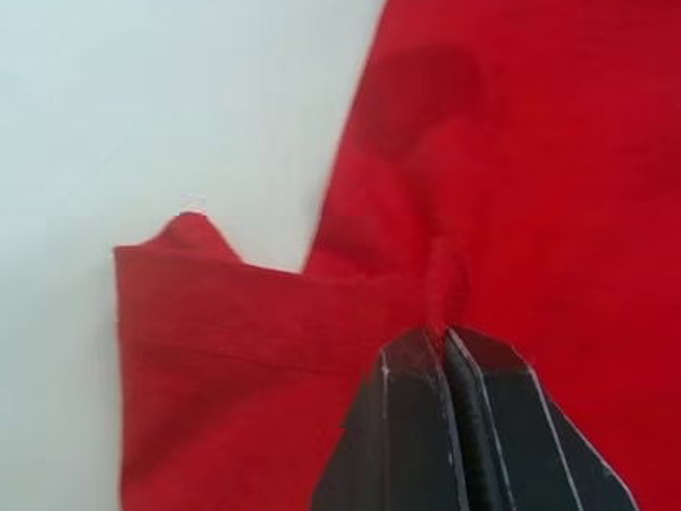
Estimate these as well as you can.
How far into the scene is the point at <243, 448>, counting from the camera? No need to be exact. Tell me briefly. 11 centimeters, roughly.
At what distance from the camera does the point at <236, 306> appear? No need to be exact. Tell me briefly. Roughly 12 centimeters.
Measure how far the point at <236, 306> and the point at <389, 400> are from each other. No need to be exact. Tell me briefly. Straight line: 5 centimeters.
What's the spatial distance between the point at <90, 462> and the point at <505, 269>? No need to be exact. Tell me briefly. About 9 centimeters.
Please estimate how far the point at <412, 0> lies from the point at <243, 448>. No need to be exact. Answer in a sentence. They're about 11 centimeters apart.
Are the camera and the point at <271, 389> more than 20 centimeters apart? no
Does the camera see the point at <90, 462> at a greater distance than the point at <412, 0>? no
